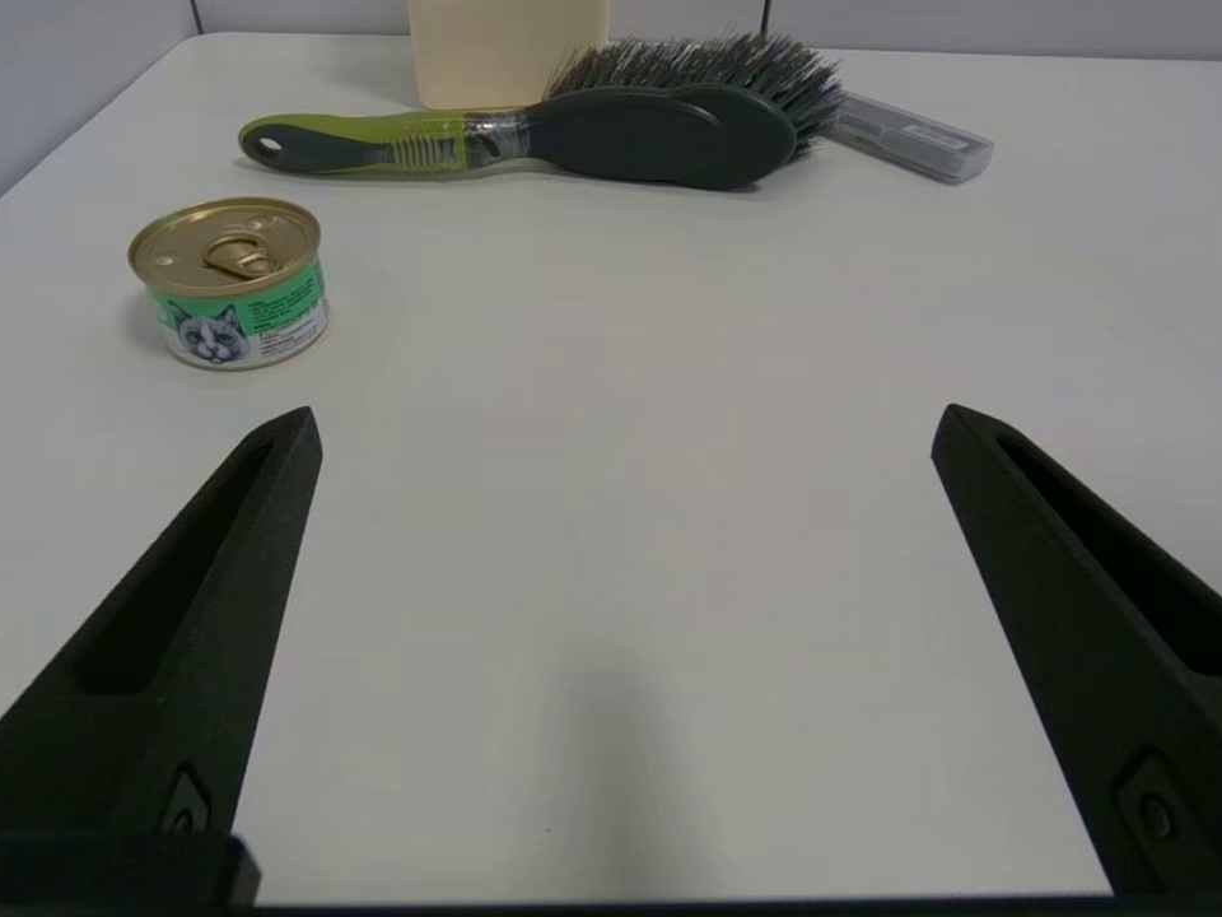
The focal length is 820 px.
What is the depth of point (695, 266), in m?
0.365
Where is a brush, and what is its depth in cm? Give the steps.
Position in the image: (691, 112)
Edges: (238, 138), (838, 106)
Size in the image = √((838 - 238)² + (138 - 106)²) = 601 px
Real size ≈ 30.3 cm
Distance from the camera = focal length · real size / size in the image = 820 · 30.3 / 601 = 41.3 cm
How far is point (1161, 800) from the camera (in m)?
0.075
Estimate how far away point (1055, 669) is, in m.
0.091
